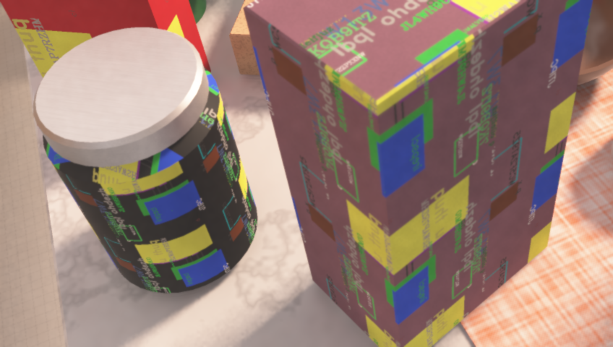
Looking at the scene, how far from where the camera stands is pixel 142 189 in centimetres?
31.3

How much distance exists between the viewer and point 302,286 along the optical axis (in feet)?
1.229

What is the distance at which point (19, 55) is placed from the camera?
204.6cm

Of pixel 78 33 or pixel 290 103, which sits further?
pixel 78 33

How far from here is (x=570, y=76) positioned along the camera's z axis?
27.6 centimetres

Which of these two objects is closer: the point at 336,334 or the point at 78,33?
the point at 336,334

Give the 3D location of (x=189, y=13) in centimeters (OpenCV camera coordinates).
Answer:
(-7.1, -9.7, 44.9)

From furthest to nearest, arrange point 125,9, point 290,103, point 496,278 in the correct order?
point 125,9 > point 496,278 > point 290,103

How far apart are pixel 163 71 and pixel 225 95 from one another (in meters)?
0.154

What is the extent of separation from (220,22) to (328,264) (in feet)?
0.815

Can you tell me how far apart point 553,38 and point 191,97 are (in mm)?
144

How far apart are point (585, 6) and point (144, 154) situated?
0.578 ft

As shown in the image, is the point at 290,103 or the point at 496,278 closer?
the point at 290,103

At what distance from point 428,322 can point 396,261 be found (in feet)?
0.214

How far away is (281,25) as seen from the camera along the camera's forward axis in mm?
234

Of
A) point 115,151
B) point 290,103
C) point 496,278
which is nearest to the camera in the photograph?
point 290,103

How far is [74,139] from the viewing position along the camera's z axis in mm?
300

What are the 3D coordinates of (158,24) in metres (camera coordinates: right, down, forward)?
(-0.082, -0.083, 0.414)

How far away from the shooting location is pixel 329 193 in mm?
280

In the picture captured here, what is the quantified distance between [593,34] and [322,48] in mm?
286

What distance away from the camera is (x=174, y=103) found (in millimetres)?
306

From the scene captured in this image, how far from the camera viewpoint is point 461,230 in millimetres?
291

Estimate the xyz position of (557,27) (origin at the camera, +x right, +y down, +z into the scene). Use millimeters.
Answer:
(84, -49, 248)
